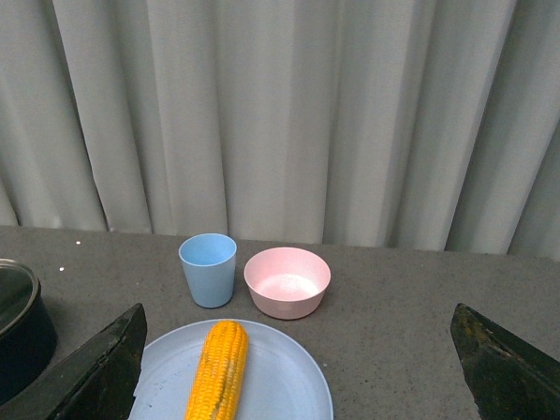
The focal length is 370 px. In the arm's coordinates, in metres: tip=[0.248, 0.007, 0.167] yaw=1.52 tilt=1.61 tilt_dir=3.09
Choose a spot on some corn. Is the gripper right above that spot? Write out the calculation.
Corn: at (213, 400)
Going straight down, the gripper lands: below the picture
Gap right in the picture ≈ -0.058 m
Gap up in the picture ≈ 0.150 m
Picture right, in the arm's axes = (cos(yaw), sin(yaw)) = (cos(1.52), sin(1.52)) = (0.051, 0.999)
Picture up, in the arm's axes = (-sin(yaw), cos(yaw)) = (-0.999, 0.051)
Move = gap right × picture right + gap up × picture up = -0.058 × (0.051, 0.999) + 0.150 × (-0.999, 0.051) = (-0.153, -0.050) m
New position = tip + move = (0.248, 0.007) + (-0.153, -0.050) = (0.095, -0.043) m
Length of the move = √((-0.153)² + (-0.050)²) = 0.161 m
Lined up (within 0.02 m)? 0.161 ≥ 0.02, so no
